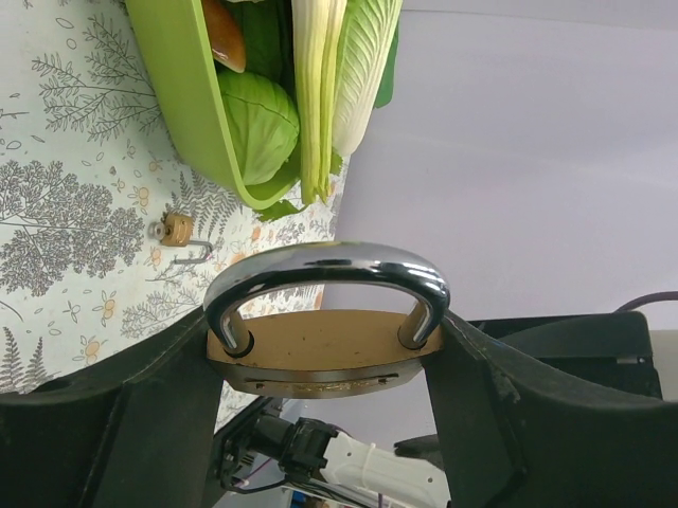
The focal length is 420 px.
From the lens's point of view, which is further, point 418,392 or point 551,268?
point 418,392

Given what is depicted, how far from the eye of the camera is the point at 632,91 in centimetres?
71.7

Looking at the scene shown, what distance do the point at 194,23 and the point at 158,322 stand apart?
0.270 meters

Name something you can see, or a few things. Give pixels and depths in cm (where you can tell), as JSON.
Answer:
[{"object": "brass padlock", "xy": [179, 230], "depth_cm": 37.9}, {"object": "chrome shackle", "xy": [325, 265]}]

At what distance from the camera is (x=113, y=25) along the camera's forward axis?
11.10 inches

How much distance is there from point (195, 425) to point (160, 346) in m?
0.023

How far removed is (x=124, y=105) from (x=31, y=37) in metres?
0.074

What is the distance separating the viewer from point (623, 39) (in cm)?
71.3

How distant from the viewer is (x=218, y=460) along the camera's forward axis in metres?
0.597

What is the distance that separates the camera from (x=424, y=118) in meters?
0.825

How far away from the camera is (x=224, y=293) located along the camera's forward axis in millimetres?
92

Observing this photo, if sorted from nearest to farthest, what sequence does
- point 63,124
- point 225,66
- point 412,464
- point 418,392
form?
point 63,124, point 225,66, point 412,464, point 418,392

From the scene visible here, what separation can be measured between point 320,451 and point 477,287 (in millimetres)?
439

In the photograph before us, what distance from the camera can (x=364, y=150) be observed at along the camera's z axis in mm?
864

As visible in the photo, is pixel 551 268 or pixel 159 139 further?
pixel 551 268

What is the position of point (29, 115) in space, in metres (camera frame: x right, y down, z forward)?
(-0.179, -0.085, 0.244)

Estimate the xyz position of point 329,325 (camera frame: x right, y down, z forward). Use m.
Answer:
(0.000, 0.020, 0.126)

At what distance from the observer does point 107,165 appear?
0.304 m
